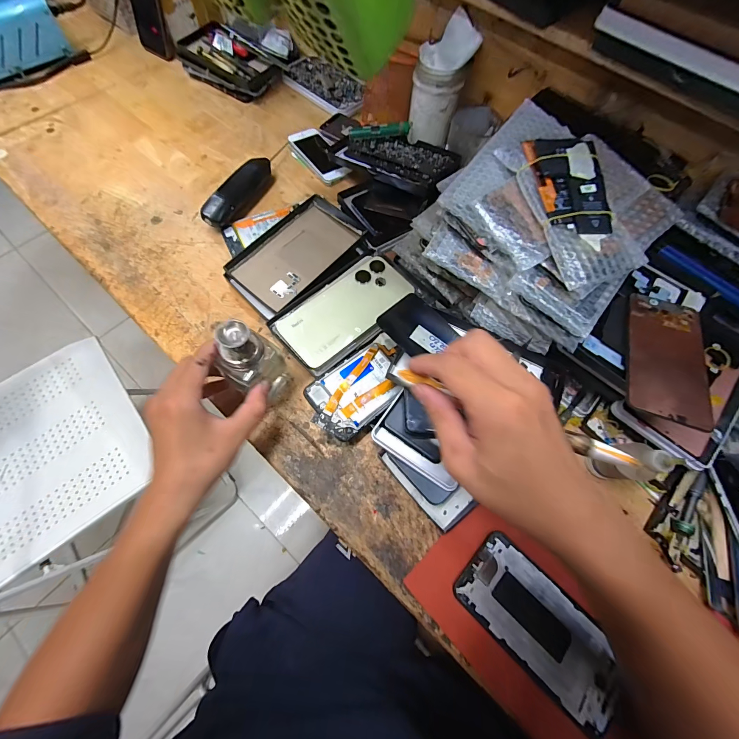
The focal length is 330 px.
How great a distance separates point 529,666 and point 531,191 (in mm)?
428

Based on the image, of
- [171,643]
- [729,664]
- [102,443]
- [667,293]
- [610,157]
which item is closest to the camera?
[729,664]

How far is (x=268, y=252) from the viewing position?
44.7 cm

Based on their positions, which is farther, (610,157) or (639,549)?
(610,157)

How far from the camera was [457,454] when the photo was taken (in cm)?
22.2

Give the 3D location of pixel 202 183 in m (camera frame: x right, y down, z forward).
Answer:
(-0.262, -0.292, 0.525)

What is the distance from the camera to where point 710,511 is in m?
0.347

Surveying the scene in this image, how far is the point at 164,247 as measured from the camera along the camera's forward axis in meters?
0.478

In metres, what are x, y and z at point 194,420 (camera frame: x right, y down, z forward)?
(-0.151, 0.044, 0.288)

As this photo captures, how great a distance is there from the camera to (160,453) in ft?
0.954

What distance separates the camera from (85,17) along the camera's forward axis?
0.661 metres

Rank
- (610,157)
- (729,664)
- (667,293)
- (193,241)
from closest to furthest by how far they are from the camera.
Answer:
(729,664)
(610,157)
(667,293)
(193,241)

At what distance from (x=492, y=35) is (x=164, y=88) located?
0.569m

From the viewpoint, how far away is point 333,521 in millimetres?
348

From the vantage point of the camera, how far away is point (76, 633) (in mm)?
274

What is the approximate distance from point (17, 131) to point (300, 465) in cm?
72.3

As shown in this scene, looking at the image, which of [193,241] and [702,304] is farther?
[193,241]

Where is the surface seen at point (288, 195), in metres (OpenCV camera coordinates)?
(-0.127, -0.272, 0.522)

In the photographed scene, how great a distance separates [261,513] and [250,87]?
1002mm

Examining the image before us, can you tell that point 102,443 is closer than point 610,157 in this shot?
No

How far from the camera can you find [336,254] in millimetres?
455

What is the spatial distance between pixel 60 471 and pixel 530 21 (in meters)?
0.976

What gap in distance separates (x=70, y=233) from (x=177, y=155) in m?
0.205
